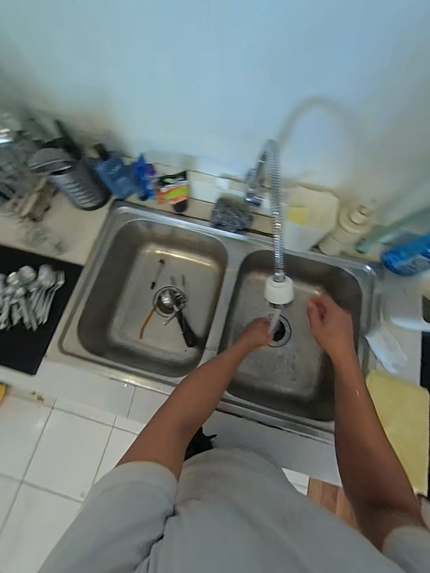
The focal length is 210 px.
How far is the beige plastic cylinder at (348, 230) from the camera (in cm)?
52.3
